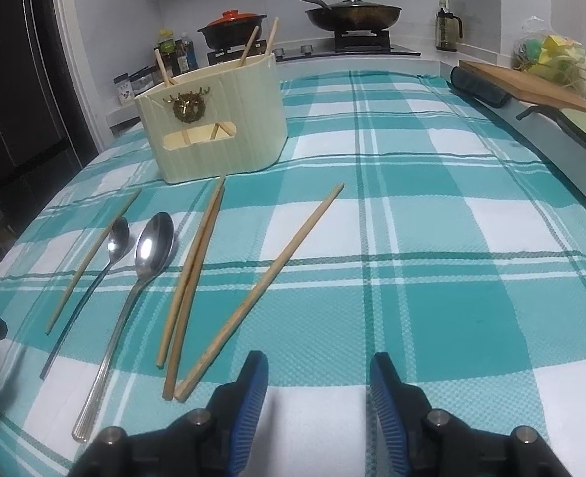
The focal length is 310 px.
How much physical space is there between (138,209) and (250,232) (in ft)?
0.580

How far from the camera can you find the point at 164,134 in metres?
0.328

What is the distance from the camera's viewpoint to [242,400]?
8.0 centimetres

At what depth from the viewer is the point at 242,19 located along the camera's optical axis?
33.06 inches

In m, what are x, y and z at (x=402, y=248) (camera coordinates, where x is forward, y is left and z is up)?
(0.214, -0.080, -0.006)

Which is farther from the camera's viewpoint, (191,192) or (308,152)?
(308,152)

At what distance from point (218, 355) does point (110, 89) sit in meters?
1.079

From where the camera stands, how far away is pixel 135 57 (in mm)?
936

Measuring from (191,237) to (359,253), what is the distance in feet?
0.498

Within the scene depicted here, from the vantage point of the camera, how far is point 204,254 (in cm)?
24.6

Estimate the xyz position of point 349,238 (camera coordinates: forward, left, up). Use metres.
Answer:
(0.234, -0.043, 0.001)

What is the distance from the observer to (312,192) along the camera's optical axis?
0.293 metres

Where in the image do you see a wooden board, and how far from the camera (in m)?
(526,85), 0.345 m

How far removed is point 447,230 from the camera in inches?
8.74

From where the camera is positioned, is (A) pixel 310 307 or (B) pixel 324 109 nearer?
(A) pixel 310 307

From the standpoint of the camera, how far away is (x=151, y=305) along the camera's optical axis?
0.213 meters

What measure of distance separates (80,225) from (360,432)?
0.424 metres

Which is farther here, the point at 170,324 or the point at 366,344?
the point at 170,324

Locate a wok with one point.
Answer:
(352,15)
